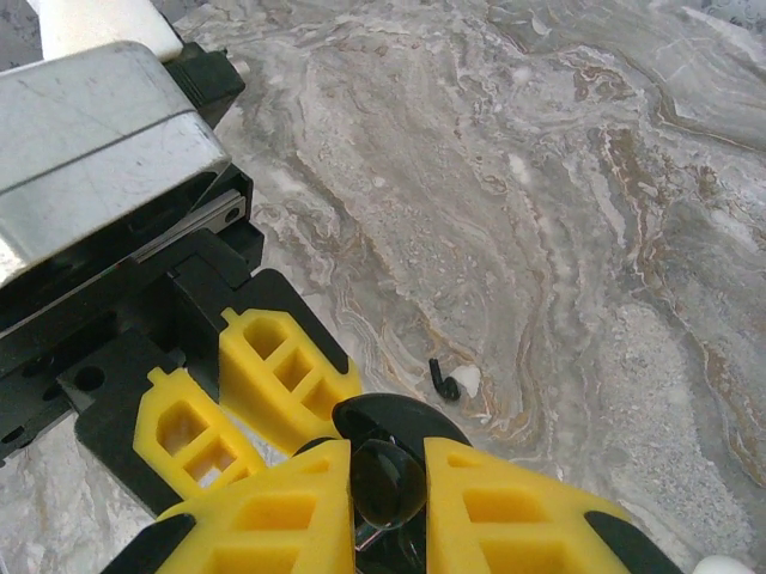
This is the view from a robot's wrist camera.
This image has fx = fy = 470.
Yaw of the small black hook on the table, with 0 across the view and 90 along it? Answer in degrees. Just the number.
55
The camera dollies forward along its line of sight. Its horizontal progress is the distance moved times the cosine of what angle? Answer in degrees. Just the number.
62
